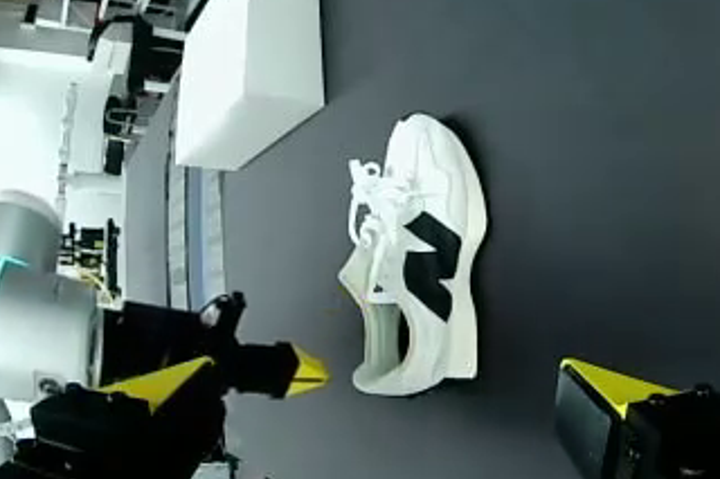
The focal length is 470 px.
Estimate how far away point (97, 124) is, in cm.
393.2
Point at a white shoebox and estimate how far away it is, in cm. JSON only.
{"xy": [253, 82], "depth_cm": 65.0}
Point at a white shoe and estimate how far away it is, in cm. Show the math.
Pixel: (417, 239)
Edge pixels: (402, 393), (422, 115)
Size in the image = sqrt((422 - 402)^2 + (393 - 115)^2) = 279 px
Actual size: about 28.1 cm
Depth = focal length * actual size / size in the image = 470 * 28.1 / 279 = 47.3 cm
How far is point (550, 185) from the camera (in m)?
0.42
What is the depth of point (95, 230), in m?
3.48
